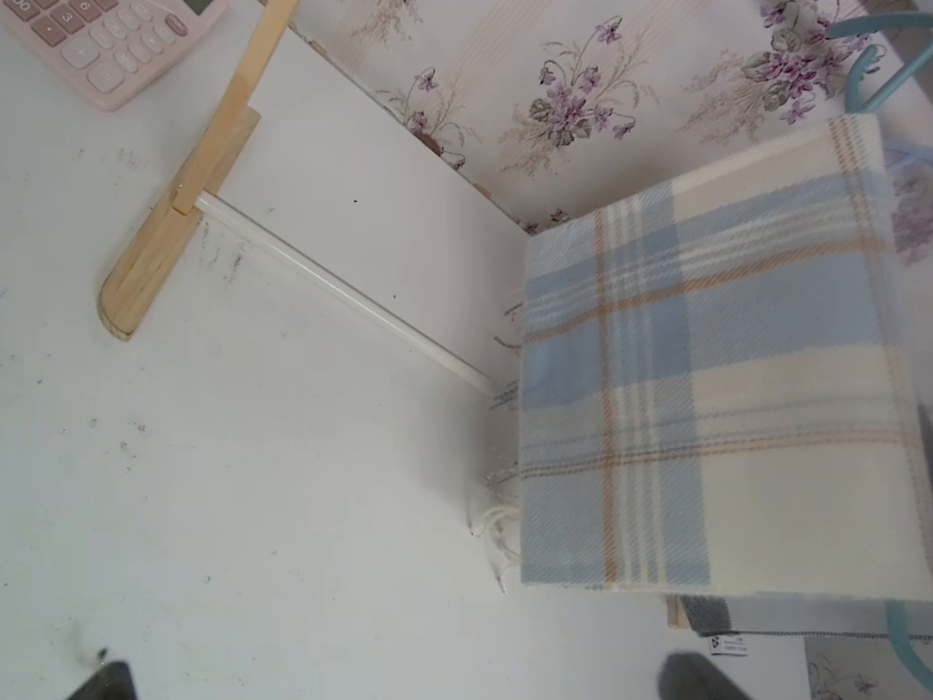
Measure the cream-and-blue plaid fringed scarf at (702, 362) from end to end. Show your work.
True size ≈ 24.2 cm
Opposite edges: (671, 180), (742, 593)
Size in pixels = sqrt((742 - 671)^2 + (593 - 180)^2) = 419 px
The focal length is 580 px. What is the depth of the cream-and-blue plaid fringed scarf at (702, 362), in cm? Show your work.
Distance from the camera = focal length * true size / size in pixels = 580 * 24.2 / 419 = 33.5 cm
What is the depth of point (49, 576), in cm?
31.1
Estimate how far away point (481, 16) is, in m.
0.549
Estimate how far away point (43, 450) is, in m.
0.328
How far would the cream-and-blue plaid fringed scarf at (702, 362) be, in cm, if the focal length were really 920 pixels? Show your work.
Distance from the camera = focal length * true size / size in pixels = 920 * 24.2 / 419 = 53.1 cm
